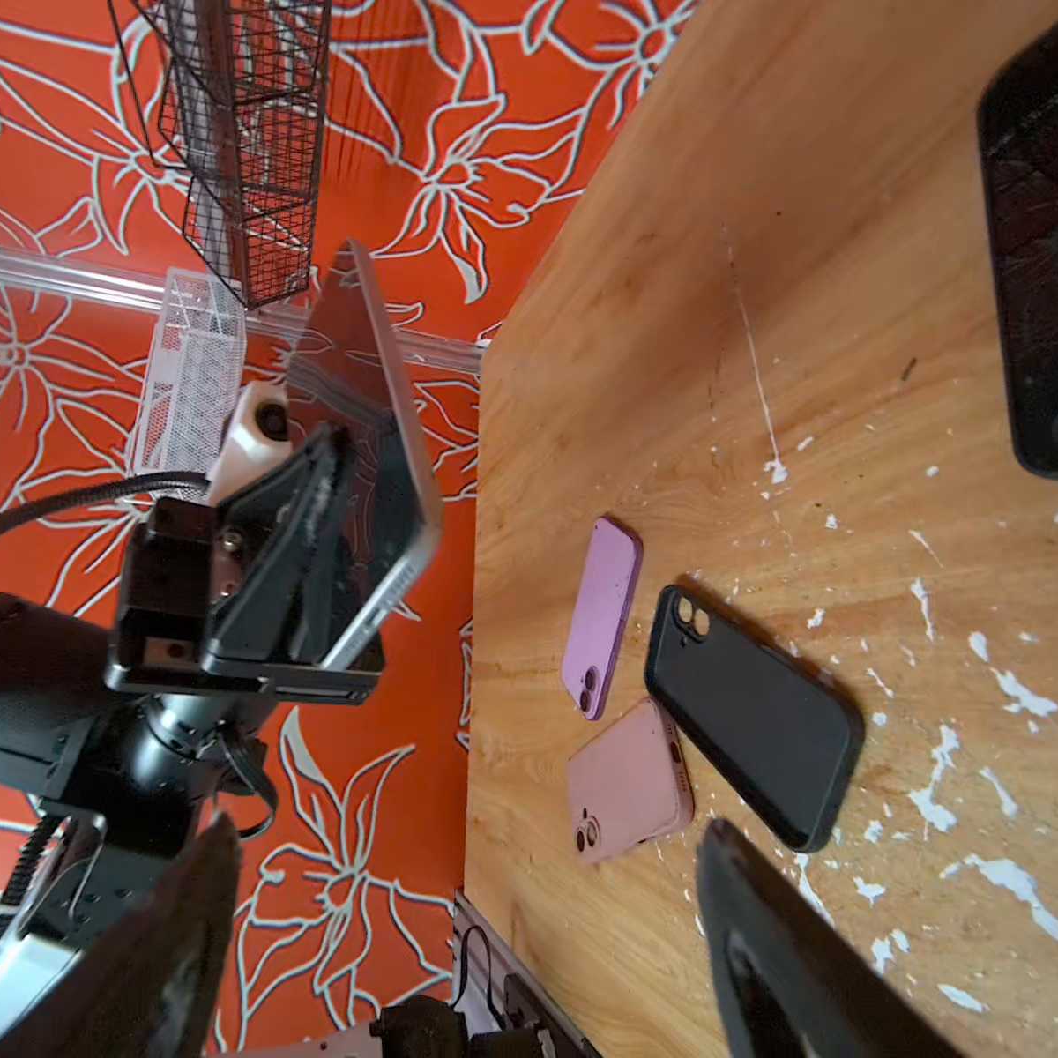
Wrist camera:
1. Which is the more faraway one, the black phone case located at (761,718) or the purple phone?
purple phone
2. What's the span of the black phone case located at (761,718) along its longest direction (inches)? Number only.
6.0
3. How far does the pink phone case located at (631,795) lie from the point of view of this shot (inches)? Number only.
15.9
